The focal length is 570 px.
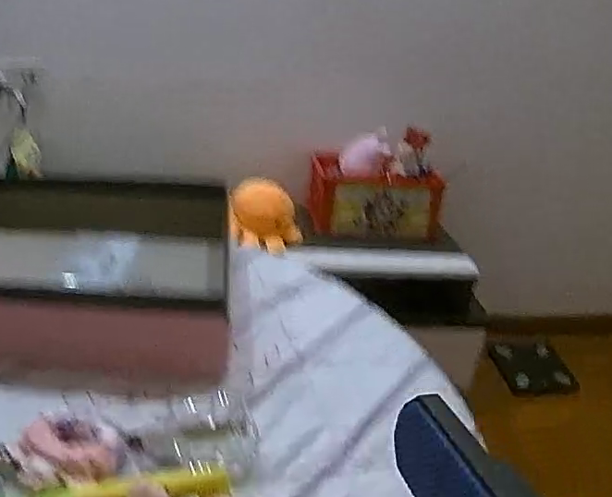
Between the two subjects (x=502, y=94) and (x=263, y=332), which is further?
(x=502, y=94)

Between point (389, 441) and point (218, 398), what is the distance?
0.343 ft

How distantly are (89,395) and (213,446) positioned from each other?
0.092 metres

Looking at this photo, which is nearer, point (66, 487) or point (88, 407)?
point (66, 487)

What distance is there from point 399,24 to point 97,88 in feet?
2.712

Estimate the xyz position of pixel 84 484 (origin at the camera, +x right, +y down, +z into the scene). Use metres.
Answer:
(-0.097, 0.111, 0.233)

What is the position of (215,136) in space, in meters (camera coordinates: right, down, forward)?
(-0.234, -0.298, 1.481)

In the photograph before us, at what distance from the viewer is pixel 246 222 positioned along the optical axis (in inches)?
50.35

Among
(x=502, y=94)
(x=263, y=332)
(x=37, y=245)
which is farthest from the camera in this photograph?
(x=502, y=94)

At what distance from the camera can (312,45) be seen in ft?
4.674

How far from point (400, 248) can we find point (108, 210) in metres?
0.954

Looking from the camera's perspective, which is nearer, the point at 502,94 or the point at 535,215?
the point at 502,94

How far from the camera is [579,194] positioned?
1.717 meters

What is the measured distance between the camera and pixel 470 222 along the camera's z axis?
169.2cm

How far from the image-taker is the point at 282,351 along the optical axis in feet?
1.256

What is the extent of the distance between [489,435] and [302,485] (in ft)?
4.145

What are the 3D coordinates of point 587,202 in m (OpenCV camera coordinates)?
(0.953, -0.141, 1.733)

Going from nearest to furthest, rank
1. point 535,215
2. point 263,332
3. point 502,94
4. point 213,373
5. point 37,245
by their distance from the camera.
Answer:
point 213,373 < point 263,332 < point 37,245 < point 502,94 < point 535,215

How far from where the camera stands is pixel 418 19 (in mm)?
1439

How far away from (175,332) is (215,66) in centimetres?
120.7

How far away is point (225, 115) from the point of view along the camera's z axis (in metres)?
1.463

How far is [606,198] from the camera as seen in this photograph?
1.739m

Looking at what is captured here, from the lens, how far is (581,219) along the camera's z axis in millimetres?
1754
